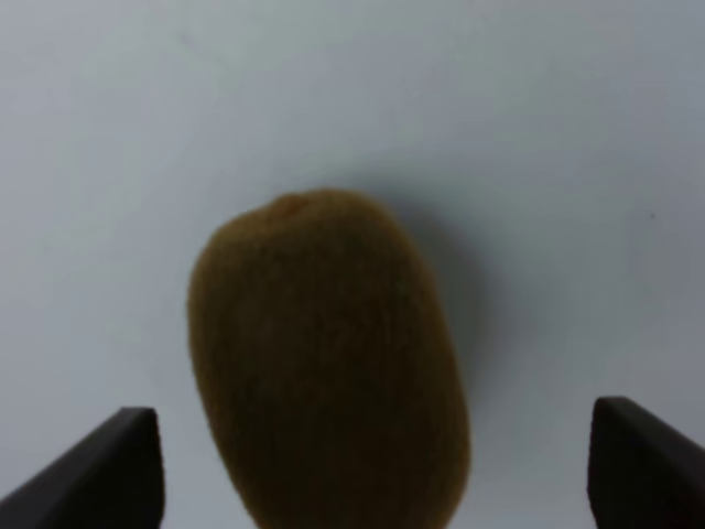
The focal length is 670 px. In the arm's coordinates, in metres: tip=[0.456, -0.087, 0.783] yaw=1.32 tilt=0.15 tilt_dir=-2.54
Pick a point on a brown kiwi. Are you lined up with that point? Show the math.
Brown kiwi: pixel (328, 380)
Going straight down, the gripper lands at: (370, 414)
Offset right in the picture ≈ -0.008 m
Offset up in the picture ≈ 0.007 m
Picture right, in the arm's axes = (cos(yaw), sin(yaw)) = (cos(1.32), sin(1.32)) = (0.248, 0.969)
Picture up, in the arm's axes = (-sin(yaw), cos(yaw)) = (-0.969, 0.248)
Move = offset right × picture right + offset up × picture up = -0.008 × (0.248, 0.969) + 0.007 × (-0.969, 0.248) = (-0.009, -0.006) m
Goal = tip + move = (0.456, -0.087) + (-0.009, -0.006) = (0.447, -0.093) m
Length of the move = √((-0.009)² + (-0.006)²) = 0.011 m
Lined up (within 0.02 m)? 0.011 < 0.02, so yes
